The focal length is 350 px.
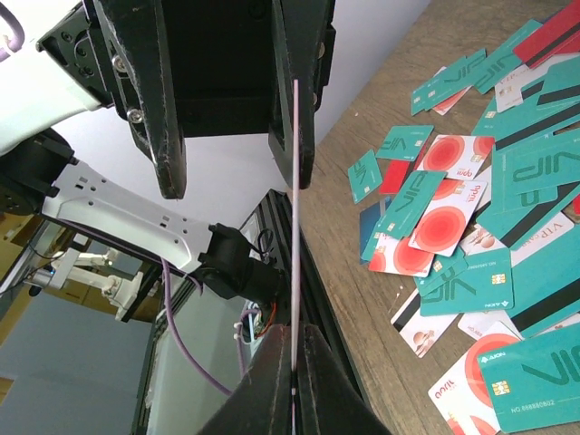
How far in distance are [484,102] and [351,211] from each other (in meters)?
0.214

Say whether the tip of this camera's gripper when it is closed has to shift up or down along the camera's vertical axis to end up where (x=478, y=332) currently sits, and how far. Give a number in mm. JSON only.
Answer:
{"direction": "down", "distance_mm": 59}

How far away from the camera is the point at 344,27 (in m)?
0.675

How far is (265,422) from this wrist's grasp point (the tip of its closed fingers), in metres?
0.043

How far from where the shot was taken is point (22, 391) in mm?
2734

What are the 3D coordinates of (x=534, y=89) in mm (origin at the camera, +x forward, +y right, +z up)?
(352, 247, 129)

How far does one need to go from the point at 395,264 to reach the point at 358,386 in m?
0.133

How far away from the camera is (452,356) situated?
0.966 ft

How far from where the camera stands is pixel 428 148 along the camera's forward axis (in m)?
0.443

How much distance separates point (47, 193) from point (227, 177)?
435mm

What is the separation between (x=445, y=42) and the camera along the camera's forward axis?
0.524 meters

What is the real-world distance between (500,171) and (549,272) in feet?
0.375

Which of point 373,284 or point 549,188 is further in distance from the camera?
point 373,284

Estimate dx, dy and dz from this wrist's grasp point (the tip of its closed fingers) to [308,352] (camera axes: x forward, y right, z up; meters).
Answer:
(-0.021, 0.003, 0.006)

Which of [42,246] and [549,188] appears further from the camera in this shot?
[42,246]

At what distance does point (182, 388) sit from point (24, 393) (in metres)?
2.922

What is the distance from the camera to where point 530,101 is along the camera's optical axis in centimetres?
34.9

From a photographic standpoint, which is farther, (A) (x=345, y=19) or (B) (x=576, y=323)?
(A) (x=345, y=19)

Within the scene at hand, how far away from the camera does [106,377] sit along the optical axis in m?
3.152

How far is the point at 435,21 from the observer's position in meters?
0.576

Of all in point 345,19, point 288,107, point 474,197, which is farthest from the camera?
point 345,19

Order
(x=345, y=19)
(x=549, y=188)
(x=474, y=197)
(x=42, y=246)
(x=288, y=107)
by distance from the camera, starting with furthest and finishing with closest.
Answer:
(x=42, y=246), (x=345, y=19), (x=474, y=197), (x=549, y=188), (x=288, y=107)

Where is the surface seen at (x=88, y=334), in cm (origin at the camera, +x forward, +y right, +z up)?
(341.9, -195.2, -114.6)

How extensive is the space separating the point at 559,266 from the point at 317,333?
0.261 m

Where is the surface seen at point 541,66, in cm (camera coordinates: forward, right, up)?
(35.7, 25.9, 15.4)

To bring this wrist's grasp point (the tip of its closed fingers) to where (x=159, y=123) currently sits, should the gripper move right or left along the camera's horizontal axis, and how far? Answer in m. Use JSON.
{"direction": "left", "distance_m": 0.037}

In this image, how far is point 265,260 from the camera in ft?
2.088
